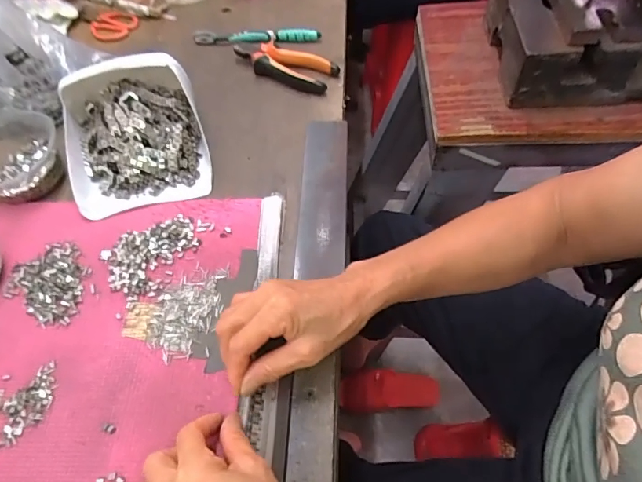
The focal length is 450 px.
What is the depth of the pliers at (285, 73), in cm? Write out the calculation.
Edges: (233, 49), (339, 76)
Actual span across the view ~ 14.8 cm
Apparent span = sqrt((339 - 233)**2 + (76 - 49)**2) = 109 px
Distance = focal length * actual span / apparent span = 450 * 14.8 / 109 = 61.1 cm
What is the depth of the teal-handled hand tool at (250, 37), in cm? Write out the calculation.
Edges: (193, 37), (322, 34)
Actual span across the view ~ 18.7 cm
Apparent span = sqrt((322 - 193)**2 + (37 - 34)**2) = 129 px
Distance = focal length * actual span / apparent span = 450 * 18.7 / 129 = 65.2 cm
